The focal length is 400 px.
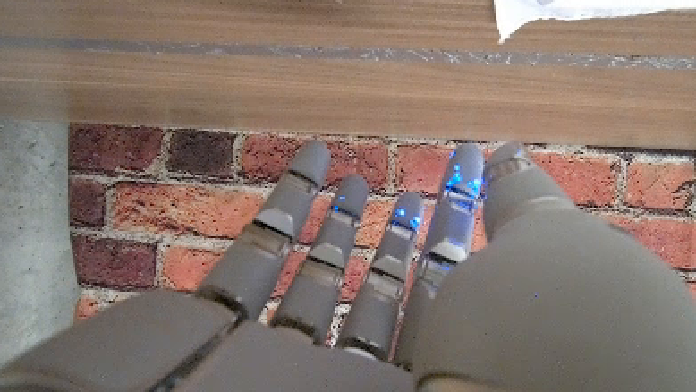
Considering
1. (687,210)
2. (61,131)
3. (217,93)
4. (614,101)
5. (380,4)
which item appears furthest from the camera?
(61,131)

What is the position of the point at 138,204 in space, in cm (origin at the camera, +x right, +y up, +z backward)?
(-26.4, -1.6, -54.7)

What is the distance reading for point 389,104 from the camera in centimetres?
37.0

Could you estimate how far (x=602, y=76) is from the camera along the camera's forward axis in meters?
0.267

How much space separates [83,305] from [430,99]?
50.8cm

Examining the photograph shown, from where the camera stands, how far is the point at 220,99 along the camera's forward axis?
398 millimetres

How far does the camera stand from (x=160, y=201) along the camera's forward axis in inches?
21.45

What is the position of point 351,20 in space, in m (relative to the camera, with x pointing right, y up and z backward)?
(0.004, 0.085, -0.228)

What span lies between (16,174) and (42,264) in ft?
0.388

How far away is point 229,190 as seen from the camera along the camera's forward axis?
53.6 cm

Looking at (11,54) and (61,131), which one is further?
(61,131)

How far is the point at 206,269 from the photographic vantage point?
53.6cm

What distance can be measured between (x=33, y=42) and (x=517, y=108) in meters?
0.358

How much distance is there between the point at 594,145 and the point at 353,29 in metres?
0.391

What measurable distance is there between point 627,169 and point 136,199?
628mm

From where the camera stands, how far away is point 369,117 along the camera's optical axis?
16.52 inches

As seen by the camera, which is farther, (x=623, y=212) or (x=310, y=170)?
(x=623, y=212)

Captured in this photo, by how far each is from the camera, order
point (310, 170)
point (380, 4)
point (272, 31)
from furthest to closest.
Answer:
point (272, 31) > point (380, 4) > point (310, 170)

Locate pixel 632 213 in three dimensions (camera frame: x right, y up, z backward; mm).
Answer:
(367, -21, -477)

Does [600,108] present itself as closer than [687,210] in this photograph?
Yes

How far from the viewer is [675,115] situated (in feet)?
1.099

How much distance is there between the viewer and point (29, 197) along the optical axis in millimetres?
611

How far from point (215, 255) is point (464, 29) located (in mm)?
419
